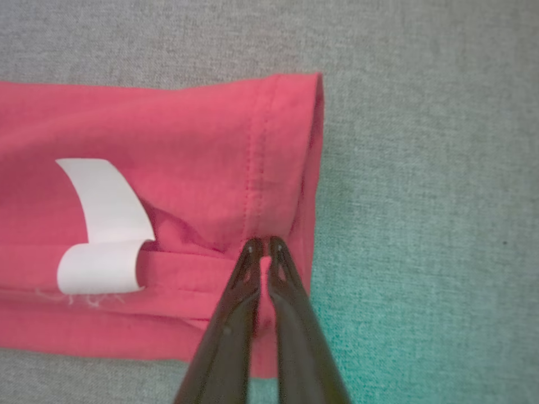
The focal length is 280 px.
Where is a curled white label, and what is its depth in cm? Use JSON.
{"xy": [97, 224], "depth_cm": 10.3}
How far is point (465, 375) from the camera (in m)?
0.101
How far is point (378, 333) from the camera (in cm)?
10.4
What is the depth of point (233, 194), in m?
0.092
